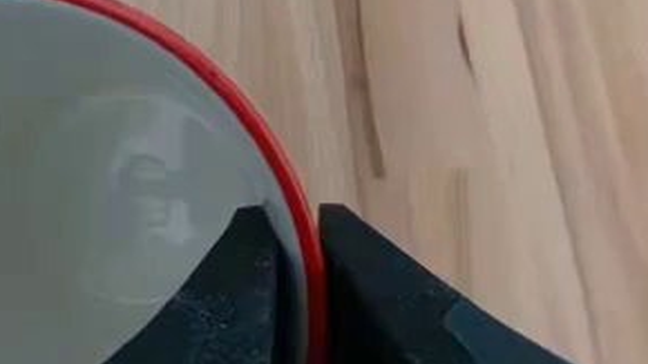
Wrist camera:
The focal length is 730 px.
Prompt: What distance is pixel (351,195) from the camera at? I need it in mm. A rough figure will do. Number only.
Response: 265

Prompt: Estimate the camera's range to pixel (349,199). I need it in mm. A rough figure will do. Number only.
Response: 265

Prompt: how far between pixel (191,222) and pixel (459,110)
I need it in mm. A rough figure will do. Number only.
Response: 172

Prompt: Would you say pixel (593,5) lies more than 100 mm from where the camera is?
Response: Yes.

Prompt: how far away is pixel (191,222) from the camera in this shot
I need it in mm. A rough figure will do. Number only.
Response: 122

Prompt: What's the camera's distance to pixel (425,106)? I need it in mm. A rough figure will do. Number only.
Response: 275

Prompt: How far are pixel (349,199) and pixel (586,81) from each other? I need it in mm. A rough figure will do. Number only.
Response: 99

Prompt: From the camera, how far is pixel (459,110)? I need it in mm. A rough figure will do. Number only.
Response: 275

